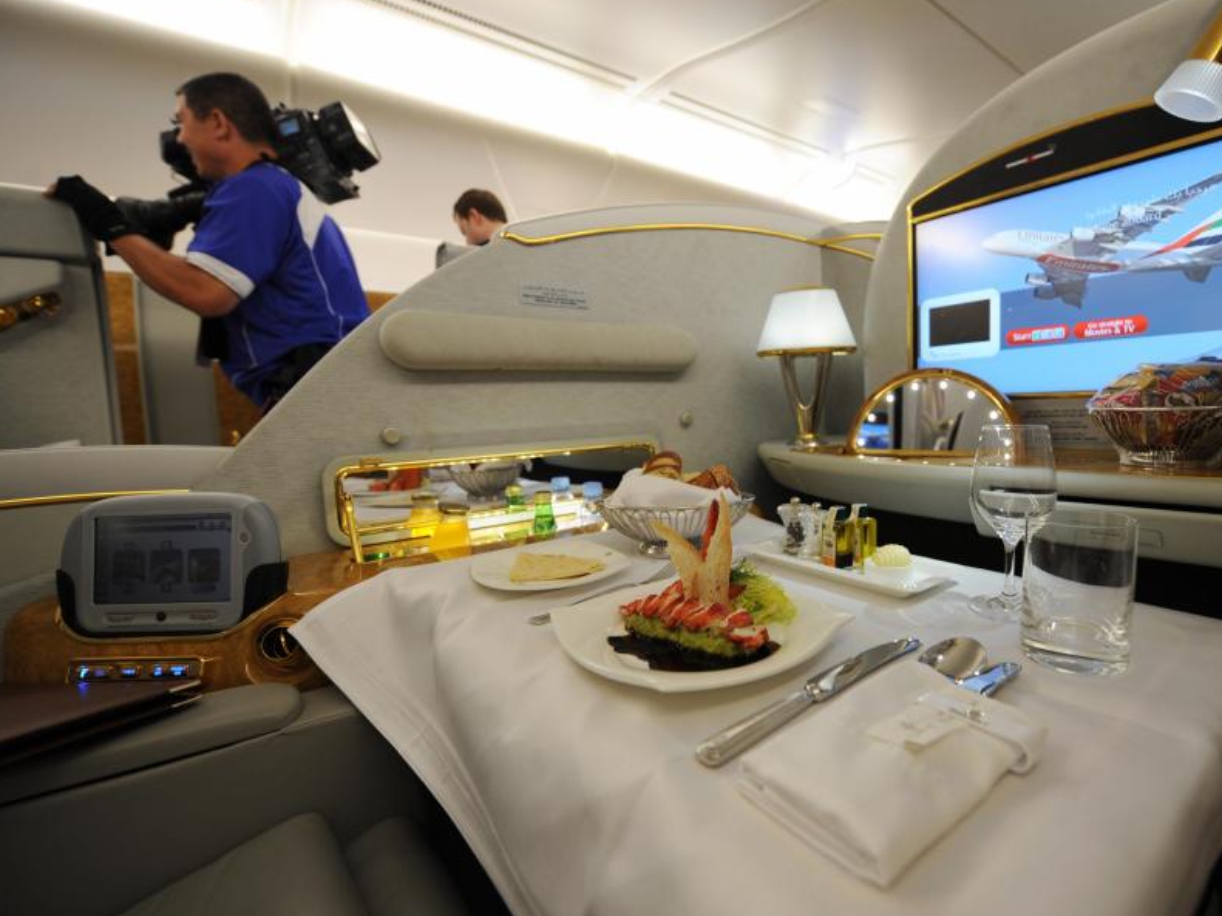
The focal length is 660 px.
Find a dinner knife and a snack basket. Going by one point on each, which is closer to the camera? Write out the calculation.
Dinner knife: at (799, 702), depth ≈ 44.9 cm
Snack basket: at (1179, 431), depth ≈ 70.4 cm
Comparison: 44.9 < 70.4
Closer to the camera: dinner knife
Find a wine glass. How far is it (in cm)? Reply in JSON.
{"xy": [1012, 499], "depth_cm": 61.4}
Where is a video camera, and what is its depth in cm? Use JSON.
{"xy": [295, 150], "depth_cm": 128.9}
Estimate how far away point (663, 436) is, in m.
1.300
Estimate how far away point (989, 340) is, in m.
1.026
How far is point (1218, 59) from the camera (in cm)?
63.2
